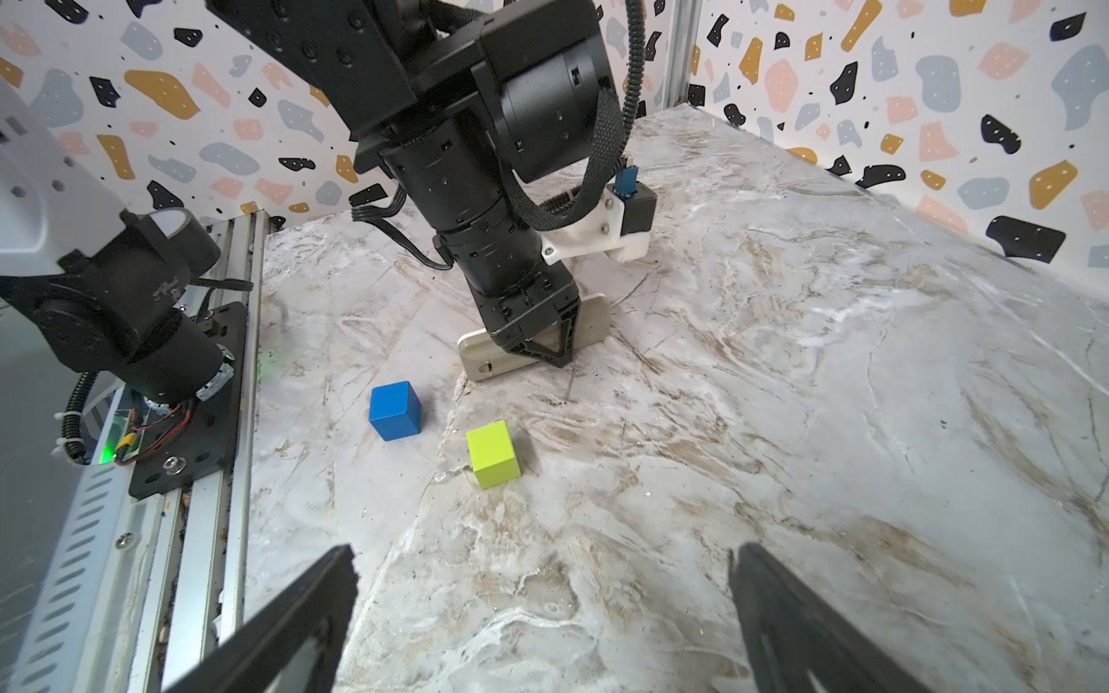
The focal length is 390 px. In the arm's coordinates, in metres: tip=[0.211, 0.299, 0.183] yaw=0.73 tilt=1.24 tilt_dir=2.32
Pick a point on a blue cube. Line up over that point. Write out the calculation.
Blue cube: at (394, 410)
Going straight down, the gripper lands at: (564, 665)
Offset right in the picture: about -0.121 m
Offset up in the picture: about 0.143 m
Picture right, in the arm's axes = (cos(yaw), sin(yaw)) = (cos(0.73), sin(0.73)) = (0.745, 0.667)
Picture up, in the arm's axes = (-sin(yaw), cos(yaw)) = (-0.667, 0.745)
Move = offset right * picture right + offset up * picture up = -0.121 * (0.745, 0.667) + 0.143 * (-0.667, 0.745) = (-0.186, 0.026) m
Goal = tip + move = (0.211, 0.299) + (-0.186, 0.026) = (0.025, 0.325) m
Distance to move = sqrt((-0.186)^2 + 0.026^2) = 0.188 m
Lined up to begin with (within 0.02 m)? 0.188 >= 0.02, so no
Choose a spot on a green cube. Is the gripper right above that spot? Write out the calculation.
Green cube: at (494, 453)
Going straight down, the gripper lands at: (564, 665)
Offset right in the picture: about -0.042 m
Offset up in the picture: about 0.106 m
Picture right, in the arm's axes = (cos(yaw), sin(yaw)) = (cos(0.73), sin(0.73)) = (0.745, 0.667)
Picture up, in the arm's axes = (-sin(yaw), cos(yaw)) = (-0.667, 0.745)
Move = offset right * picture right + offset up * picture up = -0.042 * (0.745, 0.667) + 0.106 * (-0.667, 0.745) = (-0.102, 0.051) m
Goal = tip + move = (0.211, 0.299) + (-0.102, 0.051) = (0.109, 0.350) m
Distance to move = sqrt((-0.102)^2 + 0.051^2) = 0.114 m
Lined up (within 0.02 m)? 0.114 >= 0.02, so no
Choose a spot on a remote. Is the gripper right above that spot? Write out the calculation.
Remote: at (479, 360)
Going straight down, the gripper lands at: (564, 665)
Offset right in the picture: about -0.062 m
Offset up in the picture: about 0.191 m
Picture right, in the arm's axes = (cos(yaw), sin(yaw)) = (cos(0.73), sin(0.73)) = (0.745, 0.667)
Picture up, in the arm's axes = (-sin(yaw), cos(yaw)) = (-0.667, 0.745)
Move = offset right * picture right + offset up * picture up = -0.062 * (0.745, 0.667) + 0.191 * (-0.667, 0.745) = (-0.174, 0.101) m
Goal = tip + move = (0.211, 0.299) + (-0.174, 0.101) = (0.037, 0.400) m
Distance to move = sqrt((-0.174)^2 + 0.101^2) = 0.201 m
Lined up (within 0.02 m)? 0.201 >= 0.02, so no
